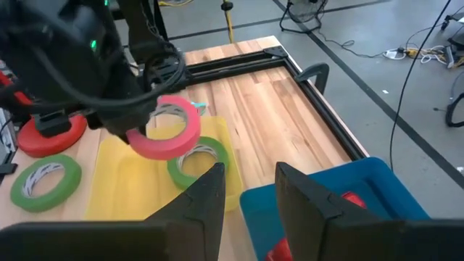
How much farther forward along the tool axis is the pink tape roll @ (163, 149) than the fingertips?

0.217 m more.

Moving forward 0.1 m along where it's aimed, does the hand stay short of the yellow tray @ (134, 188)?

Yes

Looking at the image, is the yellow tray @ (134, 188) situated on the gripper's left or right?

Left, judging by the image.

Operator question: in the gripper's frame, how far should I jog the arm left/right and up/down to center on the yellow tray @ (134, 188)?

Go 0.201 m left and 0.214 m down.

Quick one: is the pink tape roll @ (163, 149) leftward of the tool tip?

Yes

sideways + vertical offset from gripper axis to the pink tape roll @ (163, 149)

It's 0.108 m left and 0.089 m down.

